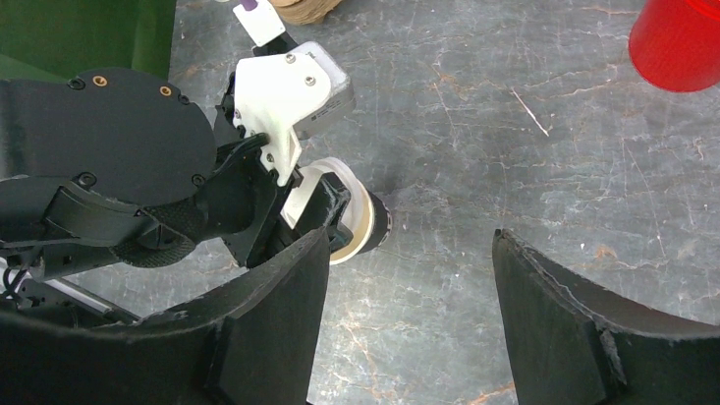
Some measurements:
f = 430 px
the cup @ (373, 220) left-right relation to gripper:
left
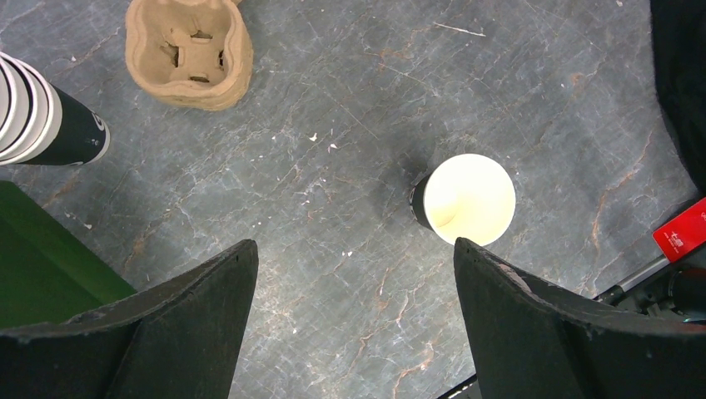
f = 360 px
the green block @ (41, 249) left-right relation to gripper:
left
